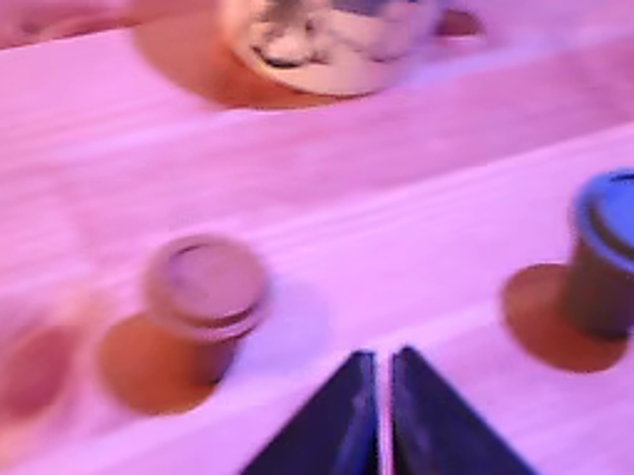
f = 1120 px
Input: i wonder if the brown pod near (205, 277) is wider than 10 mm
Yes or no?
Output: yes
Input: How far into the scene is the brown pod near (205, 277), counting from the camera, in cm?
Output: 26.6
